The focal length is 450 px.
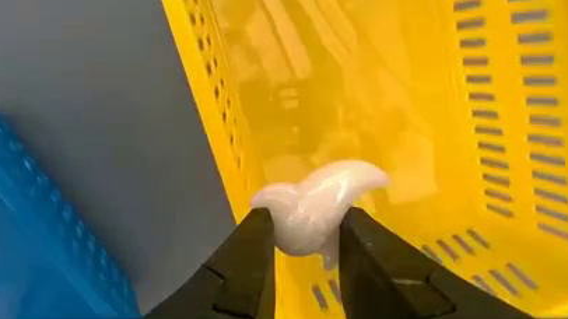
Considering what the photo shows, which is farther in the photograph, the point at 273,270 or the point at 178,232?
the point at 178,232

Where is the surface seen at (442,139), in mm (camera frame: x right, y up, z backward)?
(66, 8, -192)

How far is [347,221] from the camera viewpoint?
9.8 cm

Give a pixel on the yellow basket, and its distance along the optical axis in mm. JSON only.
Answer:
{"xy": [522, 133], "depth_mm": 166}

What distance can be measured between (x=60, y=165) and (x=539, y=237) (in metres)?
0.180

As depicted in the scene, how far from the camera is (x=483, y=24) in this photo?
16.4 cm

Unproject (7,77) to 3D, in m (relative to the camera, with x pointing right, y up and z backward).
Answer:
(-0.097, 0.029, -0.153)

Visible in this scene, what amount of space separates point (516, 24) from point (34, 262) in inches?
7.51

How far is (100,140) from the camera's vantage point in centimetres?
16.4

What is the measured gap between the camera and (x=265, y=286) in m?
0.072

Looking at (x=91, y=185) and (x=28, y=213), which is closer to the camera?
(x=28, y=213)

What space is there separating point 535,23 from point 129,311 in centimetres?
16.1

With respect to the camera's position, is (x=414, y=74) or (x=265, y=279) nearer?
(x=265, y=279)

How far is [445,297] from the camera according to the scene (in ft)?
0.216

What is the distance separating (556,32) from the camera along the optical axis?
5.51 inches

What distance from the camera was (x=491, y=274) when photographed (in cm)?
17.3

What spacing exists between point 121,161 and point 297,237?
94 millimetres

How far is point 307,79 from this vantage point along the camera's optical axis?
0.572 feet
